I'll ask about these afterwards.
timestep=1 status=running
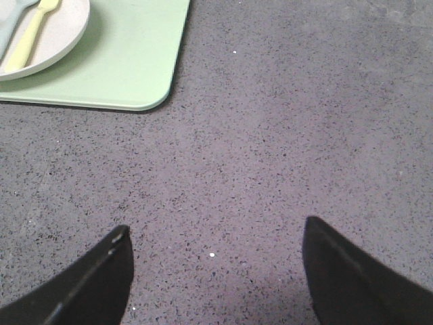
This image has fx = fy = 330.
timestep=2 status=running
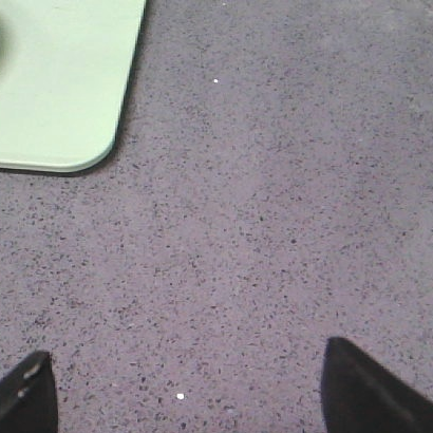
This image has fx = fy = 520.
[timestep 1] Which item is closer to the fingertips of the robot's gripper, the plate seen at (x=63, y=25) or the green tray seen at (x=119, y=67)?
green tray

